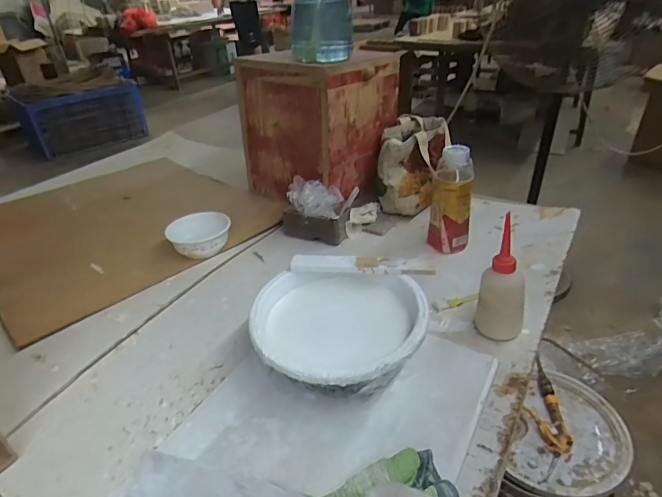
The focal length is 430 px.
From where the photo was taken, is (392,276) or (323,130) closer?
(392,276)

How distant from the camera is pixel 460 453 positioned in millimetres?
461

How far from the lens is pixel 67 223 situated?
0.96 metres

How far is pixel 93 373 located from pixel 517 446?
0.81 metres

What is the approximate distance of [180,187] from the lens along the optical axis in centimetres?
108.7

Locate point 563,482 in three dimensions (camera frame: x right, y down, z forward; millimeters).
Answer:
(444, 446, 828)

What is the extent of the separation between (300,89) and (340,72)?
80 mm

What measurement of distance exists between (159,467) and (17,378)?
0.42 meters

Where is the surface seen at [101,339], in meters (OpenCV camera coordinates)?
(-0.337, 0.133, 0.638)

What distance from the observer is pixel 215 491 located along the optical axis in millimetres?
276

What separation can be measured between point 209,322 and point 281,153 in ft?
1.36

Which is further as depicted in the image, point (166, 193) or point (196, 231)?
point (166, 193)

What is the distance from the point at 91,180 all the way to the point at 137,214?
301 millimetres

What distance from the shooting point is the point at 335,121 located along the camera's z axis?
829mm

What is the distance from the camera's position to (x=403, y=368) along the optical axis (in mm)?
556

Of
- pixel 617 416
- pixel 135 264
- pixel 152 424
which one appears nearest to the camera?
pixel 152 424

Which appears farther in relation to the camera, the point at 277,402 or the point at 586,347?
the point at 586,347

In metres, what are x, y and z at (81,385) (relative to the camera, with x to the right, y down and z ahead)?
(-0.330, 0.181, 0.574)

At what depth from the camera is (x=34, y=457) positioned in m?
0.49

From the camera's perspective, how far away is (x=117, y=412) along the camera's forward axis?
0.54 metres

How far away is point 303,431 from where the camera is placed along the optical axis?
49.7cm

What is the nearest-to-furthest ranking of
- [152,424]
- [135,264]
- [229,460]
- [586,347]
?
[229,460], [152,424], [135,264], [586,347]

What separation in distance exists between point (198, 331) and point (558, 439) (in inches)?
29.33
